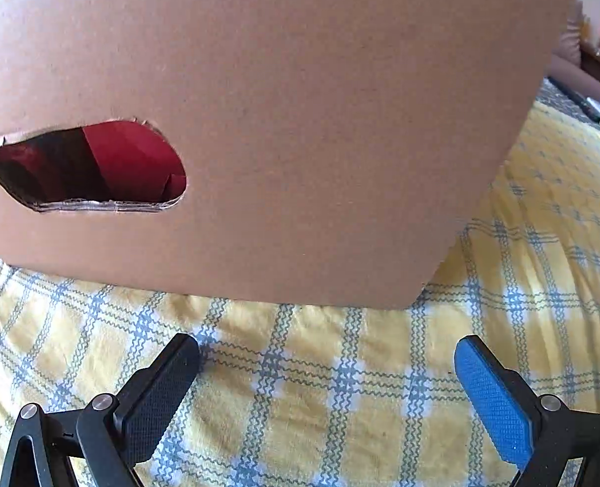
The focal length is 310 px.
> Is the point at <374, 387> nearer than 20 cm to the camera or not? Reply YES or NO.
YES.
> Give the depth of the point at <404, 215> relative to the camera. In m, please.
~0.077 m.
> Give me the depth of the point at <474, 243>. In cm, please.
~14.8 cm.
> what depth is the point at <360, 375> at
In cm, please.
~10.7 cm.
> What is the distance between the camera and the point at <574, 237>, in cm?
~15.8 cm.
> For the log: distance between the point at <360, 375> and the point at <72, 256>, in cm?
~13.0 cm.
